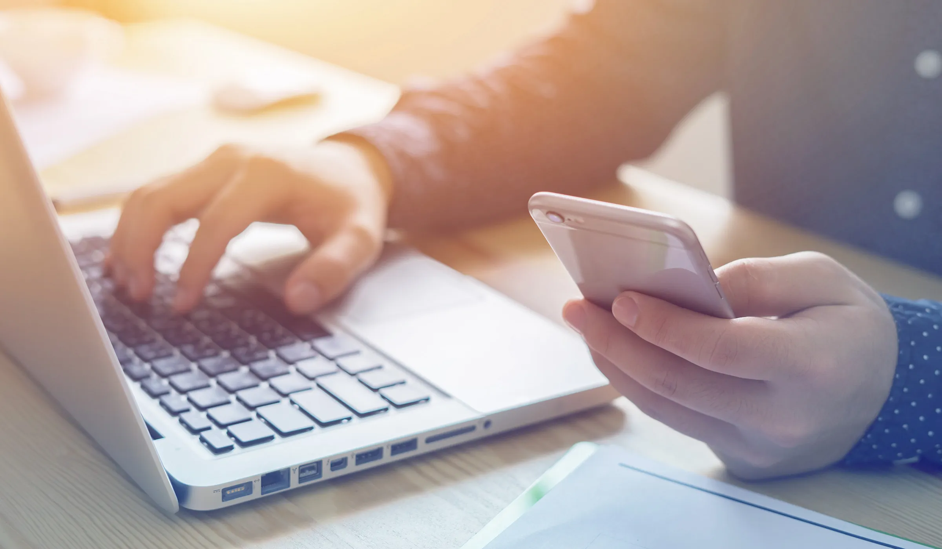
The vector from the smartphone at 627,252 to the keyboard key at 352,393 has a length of 16.1cm.
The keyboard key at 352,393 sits 62.1cm from the camera.
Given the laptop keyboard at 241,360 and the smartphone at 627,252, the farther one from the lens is the laptop keyboard.
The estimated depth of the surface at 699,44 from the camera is 97.8cm.
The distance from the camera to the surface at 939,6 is 84.7cm.
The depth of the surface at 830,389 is 56.9cm.
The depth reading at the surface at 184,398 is 61.7cm.
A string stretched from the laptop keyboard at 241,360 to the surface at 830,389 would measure 27.8cm.
